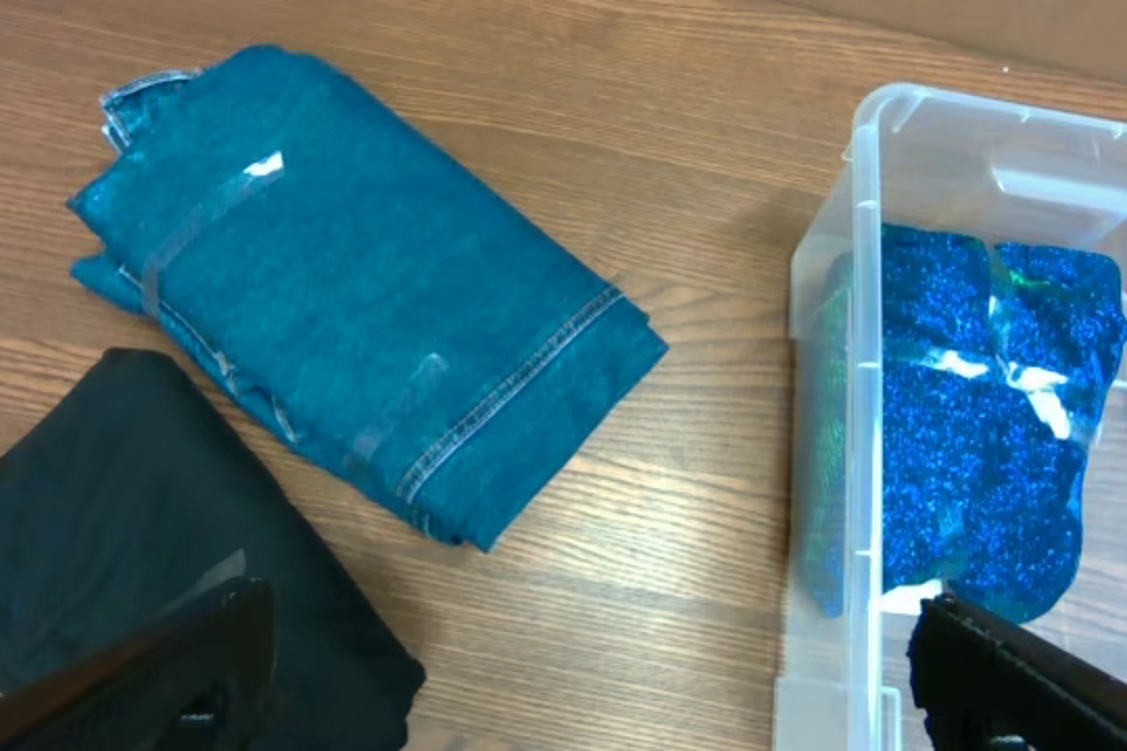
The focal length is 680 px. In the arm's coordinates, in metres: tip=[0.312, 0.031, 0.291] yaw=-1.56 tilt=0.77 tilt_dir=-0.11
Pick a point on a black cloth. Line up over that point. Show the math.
Black cloth: pixel (126, 510)
Going straight down, the gripper lands at: (534, 595)
Gap right in the picture ≈ -0.200 m
Gap up in the picture ≈ 0.038 m
Picture right, in the arm's axes = (cos(yaw), sin(yaw)) = (cos(-1.56), sin(-1.56)) = (0.011, -1.000)
Picture up, in the arm's axes = (-sin(yaw), cos(yaw)) = (1.000, 0.011)
Move = gap right × picture right + gap up × picture up = -0.200 × (0.011, -1.000) + 0.038 × (1.000, 0.011) = (0.036, 0.200) m
Target = tip + move = (0.312, 0.031) + (0.036, 0.200) = (0.348, 0.231) m
Distance to move = √(0.036² + 0.200²) = 0.203 m
Already lined up (within 0.02 m)? 0.203 ≥ 0.02, so no
